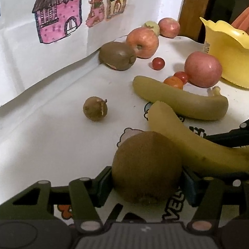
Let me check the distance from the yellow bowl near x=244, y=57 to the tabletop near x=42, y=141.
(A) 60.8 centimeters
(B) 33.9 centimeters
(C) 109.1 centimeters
(B) 33.9 centimeters
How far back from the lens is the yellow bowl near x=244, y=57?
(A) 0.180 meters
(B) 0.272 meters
(B) 0.272 meters
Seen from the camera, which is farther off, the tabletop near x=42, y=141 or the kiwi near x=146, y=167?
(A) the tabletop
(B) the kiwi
(A) the tabletop
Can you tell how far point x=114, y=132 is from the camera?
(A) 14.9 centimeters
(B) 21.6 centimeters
(B) 21.6 centimeters
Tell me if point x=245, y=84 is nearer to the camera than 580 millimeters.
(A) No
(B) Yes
(B) Yes
